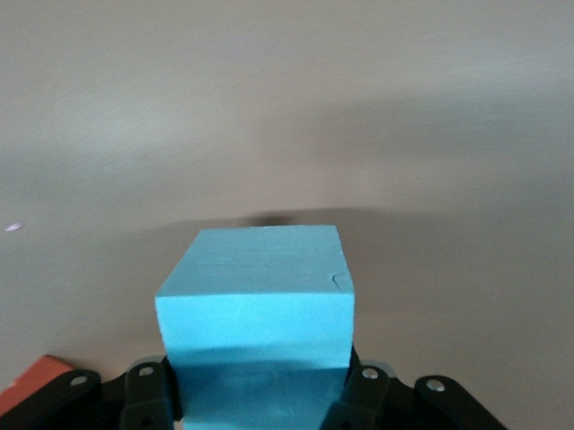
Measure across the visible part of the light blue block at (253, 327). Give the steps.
True size ≈ 6.1 cm
Opposite edges: (160, 327), (352, 327)
Apparent size = 352 - 160 = 192 px
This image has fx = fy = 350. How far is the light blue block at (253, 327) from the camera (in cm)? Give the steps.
Distance = focal length * true size / apparent size = 350 * 6.1 / 192 = 11.1 cm
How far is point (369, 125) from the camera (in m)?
0.187
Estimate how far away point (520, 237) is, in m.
0.200
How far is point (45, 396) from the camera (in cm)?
9.9
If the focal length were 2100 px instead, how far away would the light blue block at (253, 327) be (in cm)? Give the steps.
Distance = focal length * true size / apparent size = 2100 * 6.1 / 192 = 66.7 cm
